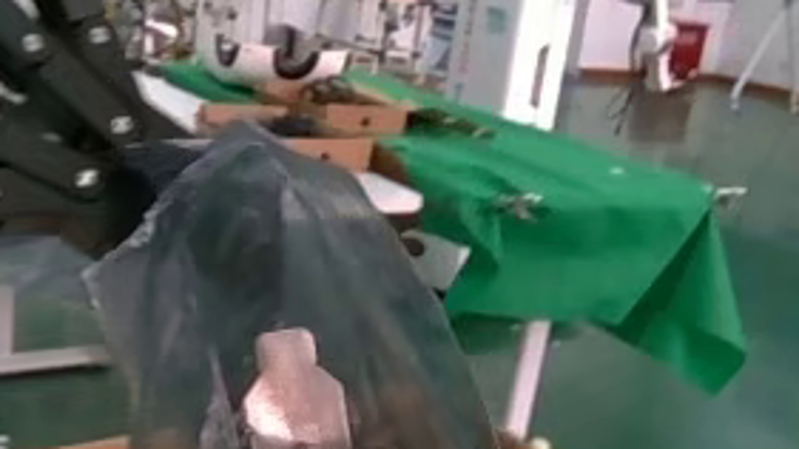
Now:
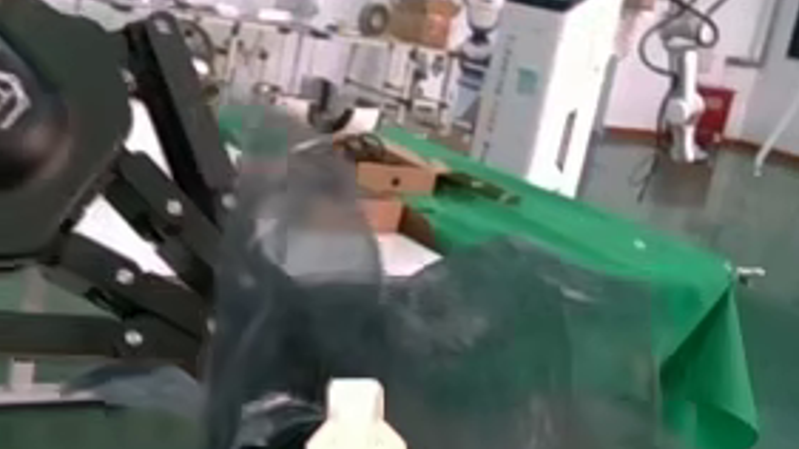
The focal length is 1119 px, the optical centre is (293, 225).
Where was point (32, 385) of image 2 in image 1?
[11, 353]
